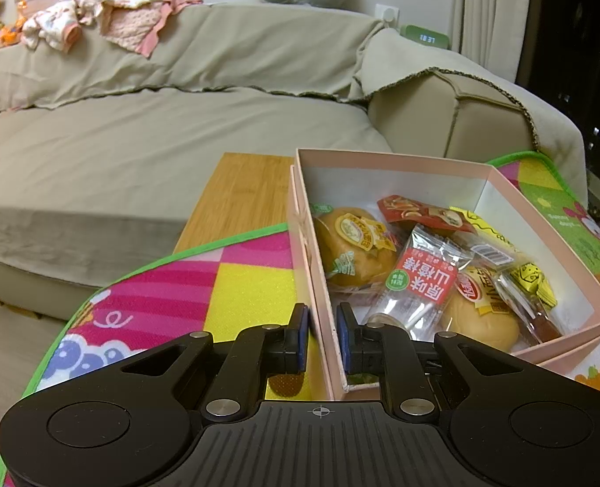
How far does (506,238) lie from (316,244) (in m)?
0.190

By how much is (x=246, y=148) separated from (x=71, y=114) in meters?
0.593

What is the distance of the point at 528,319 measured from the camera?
0.171 metres

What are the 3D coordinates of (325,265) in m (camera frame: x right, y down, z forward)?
(0.016, 0.014, 0.215)

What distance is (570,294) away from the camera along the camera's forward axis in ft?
0.566

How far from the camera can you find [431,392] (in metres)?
0.063

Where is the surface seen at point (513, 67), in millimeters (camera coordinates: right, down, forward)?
(532, -441, 609)

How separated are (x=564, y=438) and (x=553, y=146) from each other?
1.659 ft

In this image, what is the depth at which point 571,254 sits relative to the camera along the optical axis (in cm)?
17.6

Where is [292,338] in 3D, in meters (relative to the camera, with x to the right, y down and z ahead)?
(-0.003, 0.030, 0.101)

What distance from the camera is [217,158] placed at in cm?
54.5

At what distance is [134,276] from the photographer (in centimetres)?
22.8

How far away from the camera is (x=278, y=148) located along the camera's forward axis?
1.926ft

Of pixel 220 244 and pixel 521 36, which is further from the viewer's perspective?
pixel 521 36

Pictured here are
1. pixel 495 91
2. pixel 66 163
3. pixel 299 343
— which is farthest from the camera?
pixel 66 163

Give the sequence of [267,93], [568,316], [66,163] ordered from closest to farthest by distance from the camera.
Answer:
[568,316] → [66,163] → [267,93]

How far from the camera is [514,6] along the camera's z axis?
524mm

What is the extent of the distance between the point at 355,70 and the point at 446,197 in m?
0.739

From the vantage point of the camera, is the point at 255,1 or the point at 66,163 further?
the point at 255,1

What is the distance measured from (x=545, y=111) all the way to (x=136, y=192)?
0.652m

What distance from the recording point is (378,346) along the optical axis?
3.72 inches

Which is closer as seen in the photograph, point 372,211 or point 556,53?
point 372,211

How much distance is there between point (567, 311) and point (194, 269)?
0.275 meters
